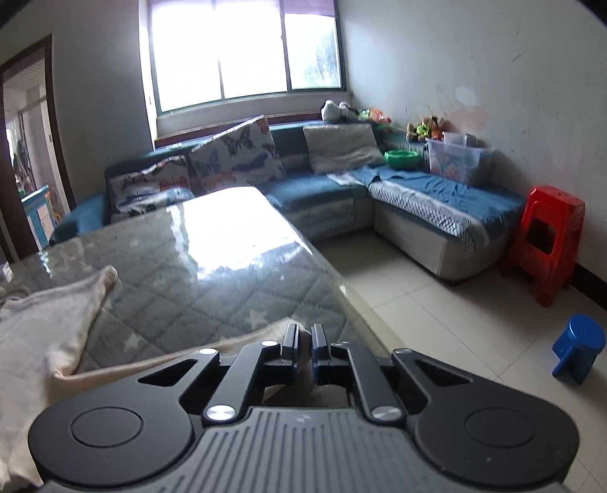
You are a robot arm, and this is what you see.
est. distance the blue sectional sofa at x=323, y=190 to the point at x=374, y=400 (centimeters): 165.1
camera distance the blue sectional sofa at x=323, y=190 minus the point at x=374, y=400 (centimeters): 157.9
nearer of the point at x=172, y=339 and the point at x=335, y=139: point at x=172, y=339
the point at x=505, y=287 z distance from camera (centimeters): 125.6
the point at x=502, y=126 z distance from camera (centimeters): 128.8
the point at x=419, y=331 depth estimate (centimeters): 112.0
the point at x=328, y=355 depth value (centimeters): 10.5
